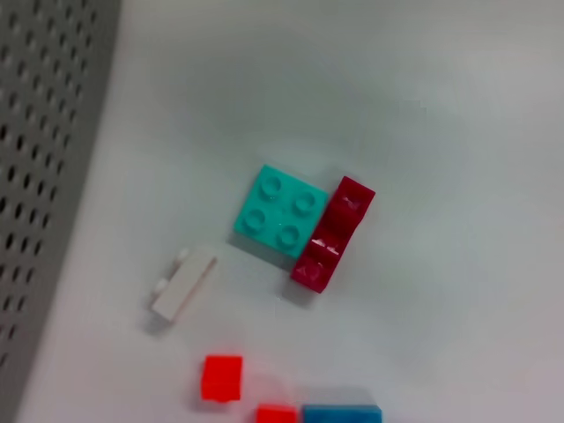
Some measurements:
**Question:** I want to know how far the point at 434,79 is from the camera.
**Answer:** 247 mm

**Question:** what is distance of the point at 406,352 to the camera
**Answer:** 228 mm

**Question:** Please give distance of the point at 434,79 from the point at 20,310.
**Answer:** 197 mm

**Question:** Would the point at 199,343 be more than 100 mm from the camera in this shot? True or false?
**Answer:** true

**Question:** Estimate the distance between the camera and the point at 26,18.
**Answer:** 162 mm

